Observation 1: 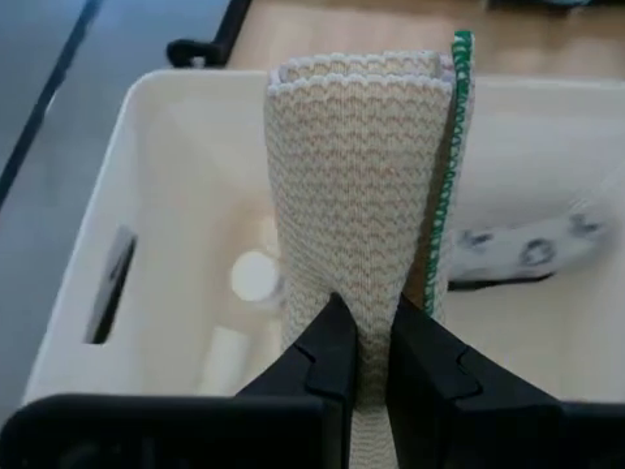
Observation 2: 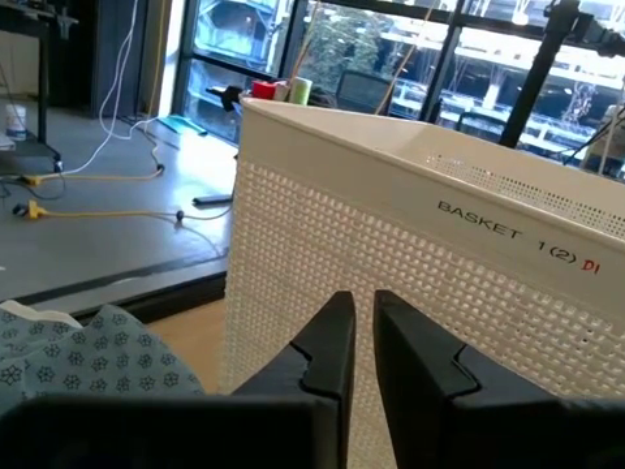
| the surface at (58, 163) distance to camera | 102.8in |
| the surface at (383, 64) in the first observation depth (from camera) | 3.2in |
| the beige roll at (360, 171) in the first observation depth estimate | 3.3in |
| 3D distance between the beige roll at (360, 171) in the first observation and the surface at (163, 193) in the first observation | 10.5in |
